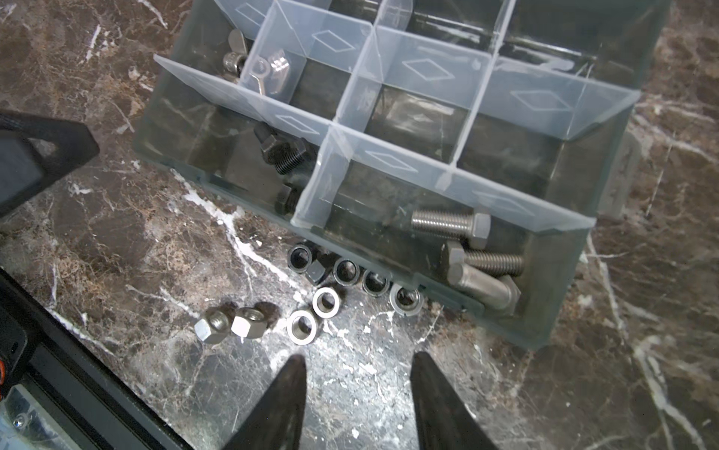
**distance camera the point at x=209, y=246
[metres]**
About 0.223 m from the camera.

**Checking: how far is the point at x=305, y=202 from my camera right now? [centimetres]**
15.0 cm.

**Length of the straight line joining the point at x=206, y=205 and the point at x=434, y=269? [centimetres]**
About 20.3 cm, straight-line.

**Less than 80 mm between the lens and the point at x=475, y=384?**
No.

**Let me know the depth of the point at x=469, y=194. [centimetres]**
Estimated at 16.2 cm.

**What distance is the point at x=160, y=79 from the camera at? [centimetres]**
It's roughly 19.0 cm from the lens.

